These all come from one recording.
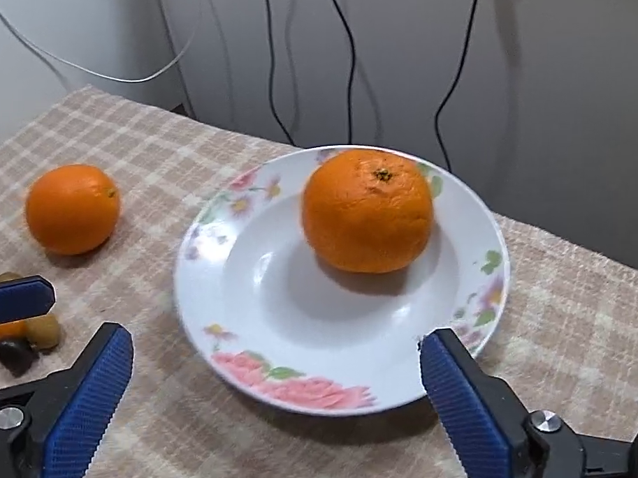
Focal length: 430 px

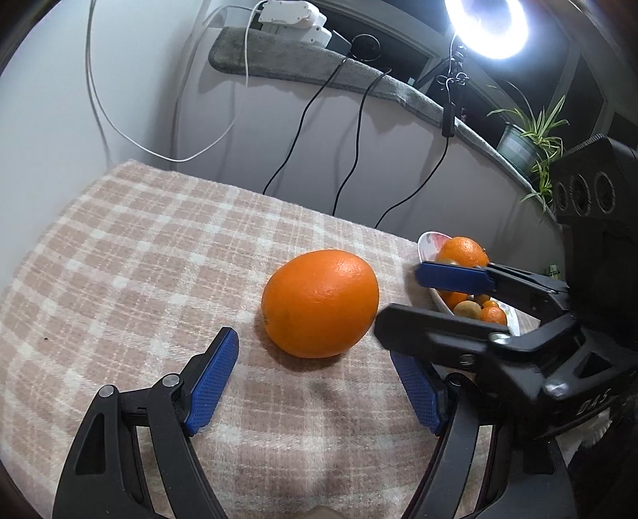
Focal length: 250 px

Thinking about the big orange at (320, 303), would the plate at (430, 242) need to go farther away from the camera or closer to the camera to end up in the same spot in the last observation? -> closer
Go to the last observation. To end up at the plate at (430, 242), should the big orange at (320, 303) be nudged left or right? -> right
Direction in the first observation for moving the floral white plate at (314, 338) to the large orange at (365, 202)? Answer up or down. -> up
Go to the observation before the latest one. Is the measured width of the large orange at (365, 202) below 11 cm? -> Yes.
